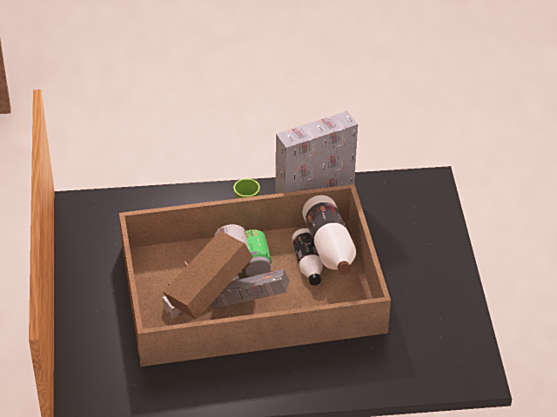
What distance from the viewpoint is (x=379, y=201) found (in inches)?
159.06

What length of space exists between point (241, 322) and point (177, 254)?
0.374 m

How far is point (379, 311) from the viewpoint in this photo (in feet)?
12.001

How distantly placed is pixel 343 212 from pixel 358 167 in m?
1.504

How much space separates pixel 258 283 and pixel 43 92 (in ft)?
7.485

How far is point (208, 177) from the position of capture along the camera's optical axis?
5409 millimetres

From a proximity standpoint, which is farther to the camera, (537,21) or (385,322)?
(537,21)

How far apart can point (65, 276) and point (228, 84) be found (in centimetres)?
205.4

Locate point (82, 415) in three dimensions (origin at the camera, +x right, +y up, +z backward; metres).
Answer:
(-0.451, -0.477, -3.538)

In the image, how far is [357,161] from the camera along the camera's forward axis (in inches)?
215.59

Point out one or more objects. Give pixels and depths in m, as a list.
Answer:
- bottle [307, 255]: 3.819 m

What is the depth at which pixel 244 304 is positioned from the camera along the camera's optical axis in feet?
12.397

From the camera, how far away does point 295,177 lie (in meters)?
3.872

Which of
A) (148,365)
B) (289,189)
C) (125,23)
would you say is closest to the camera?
(148,365)

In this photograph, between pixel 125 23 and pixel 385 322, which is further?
pixel 125 23

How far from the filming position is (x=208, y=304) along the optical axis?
3.639 metres

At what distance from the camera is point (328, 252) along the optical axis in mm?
3678

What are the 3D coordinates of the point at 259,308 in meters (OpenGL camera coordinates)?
(-0.046, -0.246, -3.769)
